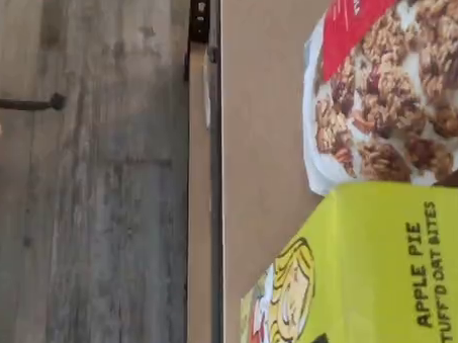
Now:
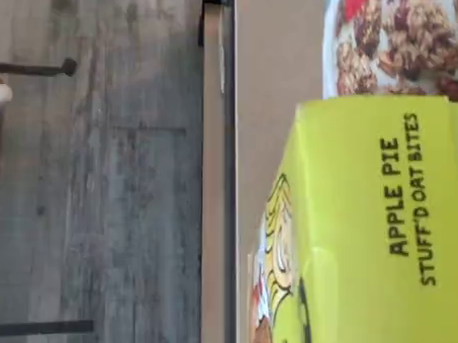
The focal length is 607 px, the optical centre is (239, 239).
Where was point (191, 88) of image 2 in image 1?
[177, 122]
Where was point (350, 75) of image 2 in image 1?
[328, 130]
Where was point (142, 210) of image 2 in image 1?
[128, 242]
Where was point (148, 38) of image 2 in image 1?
[134, 74]
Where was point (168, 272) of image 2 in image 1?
[154, 303]
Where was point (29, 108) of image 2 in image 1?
[17, 142]
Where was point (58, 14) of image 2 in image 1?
[46, 51]
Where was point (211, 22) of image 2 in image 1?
[197, 60]
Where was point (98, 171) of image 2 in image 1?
[85, 203]
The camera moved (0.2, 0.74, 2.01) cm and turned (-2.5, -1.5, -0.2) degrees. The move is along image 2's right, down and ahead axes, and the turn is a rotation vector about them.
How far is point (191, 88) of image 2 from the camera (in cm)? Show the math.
Match in image 1: (177, 122)
Lens distortion: small
Without the rotation = (177, 122) rotated by (2.5, 1.5, 0.2) degrees = (193, 94)
Parallax in y = 94 − 88 = 6 px, too small to triangulate
Estimated depth ≈ 113.2 cm
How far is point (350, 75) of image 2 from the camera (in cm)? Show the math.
Match in image 1: (328, 130)
Lens distortion: small
Without the rotation = (328, 130) rotated by (2.5, 1.5, 0.2) degrees = (346, 102)
Parallax in y = 102 − 75 = 27 px
Pixels from centre = 102 − 239 = -137 px
Depth = (focal length × move down − pixels from centre × move ahead) ÷ parallax = (607 × 0.74 − (-137) × 2.01) ÷ 27 = (449.18 − (-275.37)) ÷ 27 = 724.55 ÷ 27 = 26.8 cm
